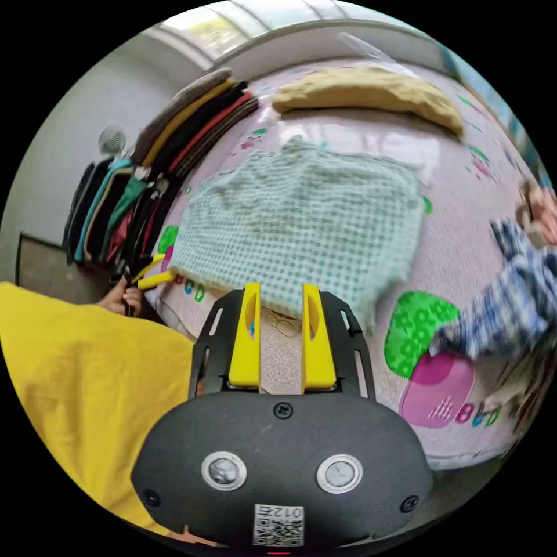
the point at [181, 186] observed depth (inches) ... 22.8
distance the point at [174, 283] to the point at [382, 252] (inches) ... 20.0
the point at [382, 252] range from camera (inches) ... 8.1
the point at [188, 210] camera distance (inches) ... 17.6
depth to the point at [275, 155] (inches) ... 12.7
the point at [166, 292] z-depth (inches) ... 17.1
